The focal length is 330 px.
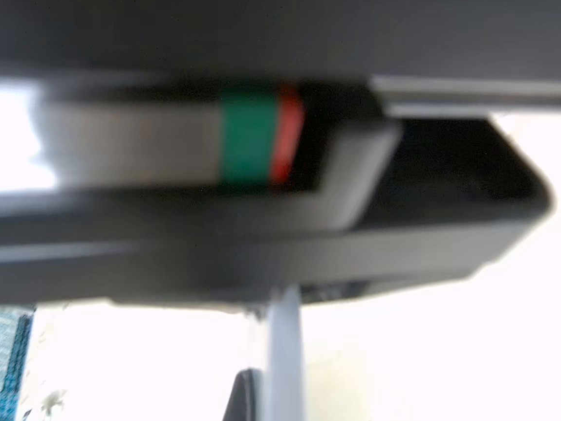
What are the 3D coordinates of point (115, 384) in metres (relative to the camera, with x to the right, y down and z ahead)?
(-0.188, 0.182, 0.385)

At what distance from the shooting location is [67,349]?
460mm

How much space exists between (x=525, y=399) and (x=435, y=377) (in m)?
0.046

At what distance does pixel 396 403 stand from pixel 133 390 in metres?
0.276

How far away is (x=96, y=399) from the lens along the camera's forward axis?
0.392 metres

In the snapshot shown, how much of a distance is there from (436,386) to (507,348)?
4.8cm

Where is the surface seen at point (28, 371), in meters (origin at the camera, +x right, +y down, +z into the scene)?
(-0.375, 0.221, 0.497)

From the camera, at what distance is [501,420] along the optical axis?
0.671 feet

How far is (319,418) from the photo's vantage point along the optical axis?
25.5cm

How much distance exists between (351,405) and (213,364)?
0.136m

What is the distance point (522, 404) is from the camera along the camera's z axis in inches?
7.97

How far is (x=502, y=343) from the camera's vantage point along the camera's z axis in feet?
0.705

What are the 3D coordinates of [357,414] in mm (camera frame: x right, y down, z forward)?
(52, 129, 244)

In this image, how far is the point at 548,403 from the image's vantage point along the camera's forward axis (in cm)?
19.7

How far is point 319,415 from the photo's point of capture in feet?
0.840

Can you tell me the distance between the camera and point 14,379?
54.3 centimetres

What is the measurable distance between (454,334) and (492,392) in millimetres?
33
